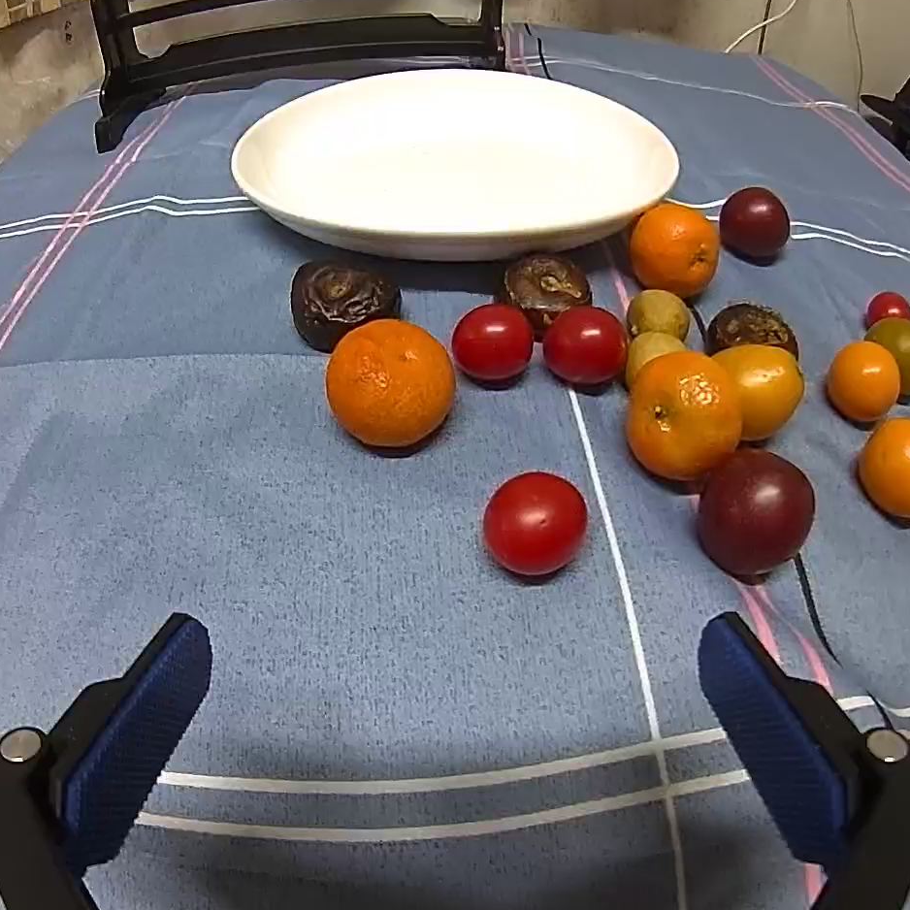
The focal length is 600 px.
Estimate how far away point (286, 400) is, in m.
0.22
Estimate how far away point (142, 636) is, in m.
0.16
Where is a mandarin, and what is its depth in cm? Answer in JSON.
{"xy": [682, 415], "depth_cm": 18.0}
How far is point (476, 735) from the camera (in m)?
0.15
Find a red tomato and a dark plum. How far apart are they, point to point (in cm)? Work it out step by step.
Red tomato: at (535, 521), depth ≈ 16.3 cm
Dark plum: at (756, 510), depth ≈ 15.9 cm
Gap across the image ≈ 6.7 cm
Depth gap = 16.3 - 15.9 = 0.4 cm
Distance = √(gap across the image² + depth gap²) = √(6.7² + 0.4²) = 6.7 cm
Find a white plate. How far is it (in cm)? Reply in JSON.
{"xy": [288, 155], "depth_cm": 32.9}
